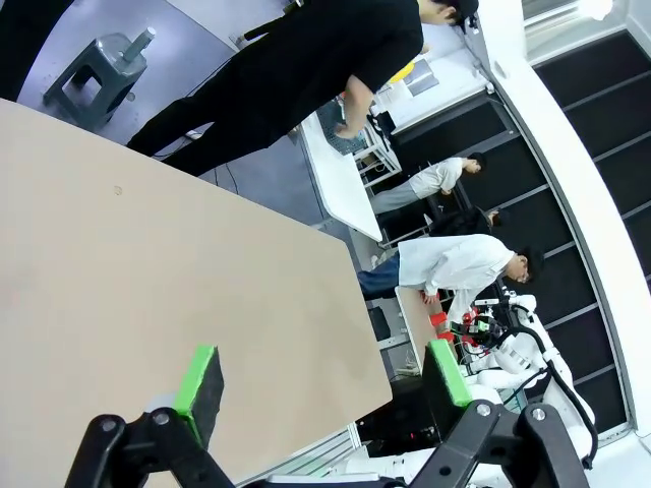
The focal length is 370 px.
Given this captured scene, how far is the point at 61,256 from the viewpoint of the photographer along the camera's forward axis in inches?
16.16

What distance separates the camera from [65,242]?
1.390 feet

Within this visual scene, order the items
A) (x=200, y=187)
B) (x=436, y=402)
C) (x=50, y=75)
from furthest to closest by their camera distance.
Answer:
(x=50, y=75) → (x=200, y=187) → (x=436, y=402)

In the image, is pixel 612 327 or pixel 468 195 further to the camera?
pixel 468 195

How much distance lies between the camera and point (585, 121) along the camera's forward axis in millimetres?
3249

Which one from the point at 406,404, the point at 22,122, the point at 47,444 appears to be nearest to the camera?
the point at 47,444

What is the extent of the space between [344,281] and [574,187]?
11.060 ft

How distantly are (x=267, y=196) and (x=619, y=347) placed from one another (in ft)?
12.05

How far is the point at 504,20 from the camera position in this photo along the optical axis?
2965mm

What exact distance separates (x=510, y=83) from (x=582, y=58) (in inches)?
42.81

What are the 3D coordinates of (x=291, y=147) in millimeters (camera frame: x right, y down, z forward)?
(-322, -992, 3504)

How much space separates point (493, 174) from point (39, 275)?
420.5 centimetres

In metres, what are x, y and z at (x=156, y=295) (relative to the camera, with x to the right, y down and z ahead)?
(-0.266, 0.072, 0.540)

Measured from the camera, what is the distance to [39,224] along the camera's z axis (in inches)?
15.41

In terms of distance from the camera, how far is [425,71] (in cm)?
394.1

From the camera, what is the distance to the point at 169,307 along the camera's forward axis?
554mm

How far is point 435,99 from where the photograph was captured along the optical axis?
4114 mm

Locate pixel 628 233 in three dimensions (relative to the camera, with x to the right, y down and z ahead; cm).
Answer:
(315.8, -16.8, 290.8)

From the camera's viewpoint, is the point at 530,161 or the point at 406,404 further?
the point at 530,161

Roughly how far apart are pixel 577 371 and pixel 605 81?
331.9 cm

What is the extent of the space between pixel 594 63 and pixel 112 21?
16.040 feet

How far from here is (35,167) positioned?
0.40m

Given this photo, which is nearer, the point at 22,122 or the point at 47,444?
the point at 47,444
